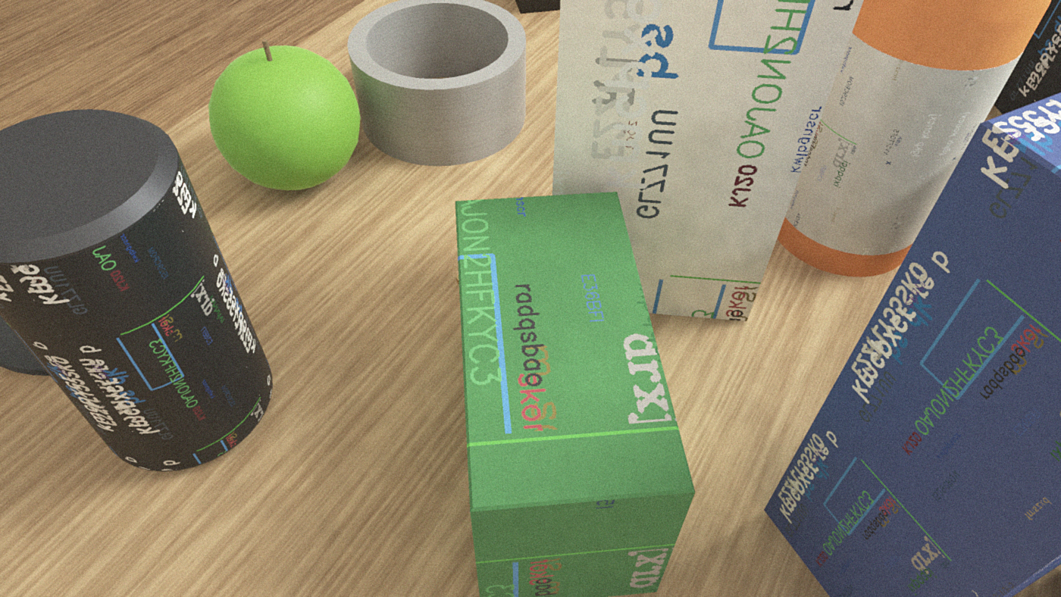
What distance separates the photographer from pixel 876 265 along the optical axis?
0.352 meters

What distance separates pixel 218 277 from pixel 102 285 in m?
0.044

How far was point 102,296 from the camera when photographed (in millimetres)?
213

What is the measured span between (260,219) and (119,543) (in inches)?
6.64

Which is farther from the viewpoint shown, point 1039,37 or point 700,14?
point 1039,37

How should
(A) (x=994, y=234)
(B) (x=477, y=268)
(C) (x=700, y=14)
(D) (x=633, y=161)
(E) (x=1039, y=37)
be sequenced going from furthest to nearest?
(E) (x=1039, y=37) → (D) (x=633, y=161) → (B) (x=477, y=268) → (C) (x=700, y=14) → (A) (x=994, y=234)

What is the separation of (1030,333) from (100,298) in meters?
0.232

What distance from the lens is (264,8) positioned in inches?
88.45

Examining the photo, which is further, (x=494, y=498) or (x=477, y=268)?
(x=477, y=268)

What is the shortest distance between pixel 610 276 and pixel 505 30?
216 mm

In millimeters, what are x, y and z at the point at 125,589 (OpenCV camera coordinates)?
(-139, 100, 258)

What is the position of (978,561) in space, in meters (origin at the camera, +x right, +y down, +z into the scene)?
(0.113, 0.066, 0.190)

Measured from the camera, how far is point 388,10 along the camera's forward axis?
42.0cm

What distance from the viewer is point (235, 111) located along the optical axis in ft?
1.134

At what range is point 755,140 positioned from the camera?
265 millimetres

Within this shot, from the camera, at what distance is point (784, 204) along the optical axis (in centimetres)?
28.5

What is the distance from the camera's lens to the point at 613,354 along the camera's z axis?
0.758 feet
